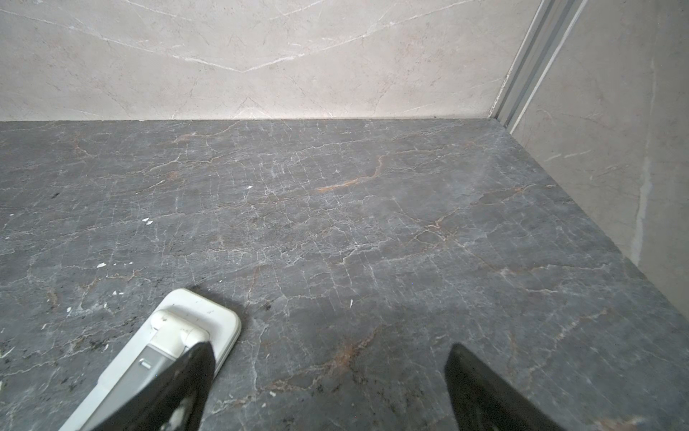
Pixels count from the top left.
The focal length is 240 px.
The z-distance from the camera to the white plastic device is seventeen centimetres.
